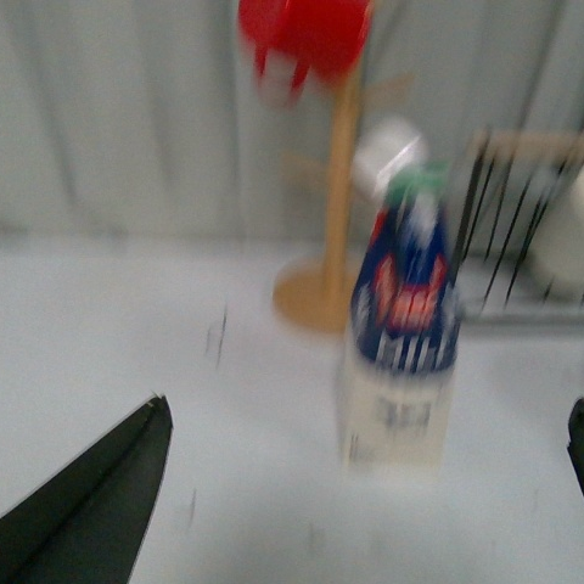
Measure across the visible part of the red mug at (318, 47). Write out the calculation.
Physical span: about 7.9 cm
Edges: (250, 47), (363, 47)
Span in the image = 363 - 250 = 113 px
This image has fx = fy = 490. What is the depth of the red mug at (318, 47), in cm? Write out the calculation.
Depth = focal length * physical span / span in the image = 490 * 7.9 / 113 = 34.3 cm
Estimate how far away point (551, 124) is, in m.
0.503
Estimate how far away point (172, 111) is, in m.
0.477
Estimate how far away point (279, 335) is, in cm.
47.2
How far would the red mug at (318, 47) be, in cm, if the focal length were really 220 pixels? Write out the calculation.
Depth = focal length * physical span / span in the image = 220 * 7.9 / 113 = 15.4 cm
